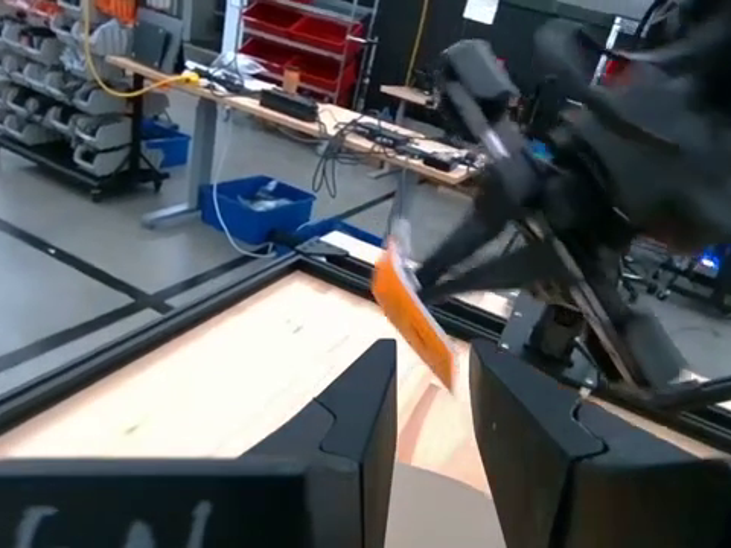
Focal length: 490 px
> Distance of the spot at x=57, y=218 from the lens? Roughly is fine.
around 2.5m
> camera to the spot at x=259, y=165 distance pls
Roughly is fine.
around 3.6m
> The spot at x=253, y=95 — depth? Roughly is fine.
around 2.3m
